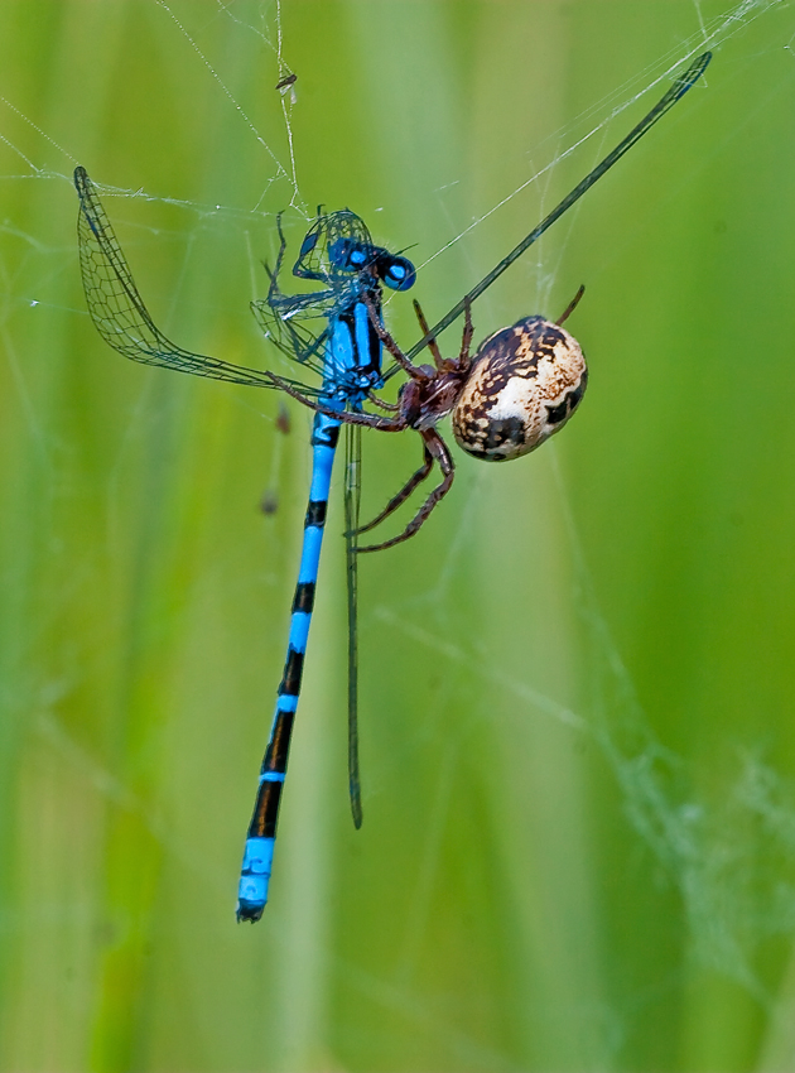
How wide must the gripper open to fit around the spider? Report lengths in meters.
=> 0.009 m
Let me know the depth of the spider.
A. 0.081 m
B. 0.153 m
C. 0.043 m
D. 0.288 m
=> C.
